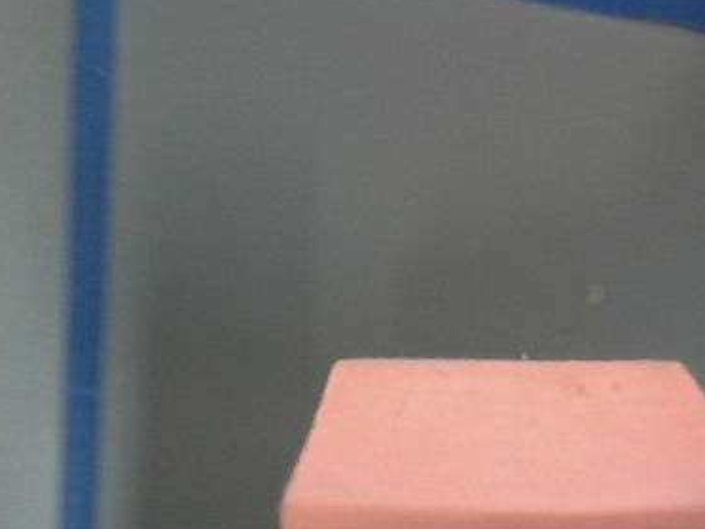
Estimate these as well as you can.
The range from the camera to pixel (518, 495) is 4.1 inches.
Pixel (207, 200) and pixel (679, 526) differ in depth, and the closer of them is pixel (679, 526).
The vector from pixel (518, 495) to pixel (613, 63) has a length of 5.3 inches.
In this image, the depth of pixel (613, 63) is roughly 8.1 inches.
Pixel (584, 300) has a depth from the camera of 8.5 inches.
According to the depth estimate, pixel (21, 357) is 8.9 inches from the camera.
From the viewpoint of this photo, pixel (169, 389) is 8.9 inches away.
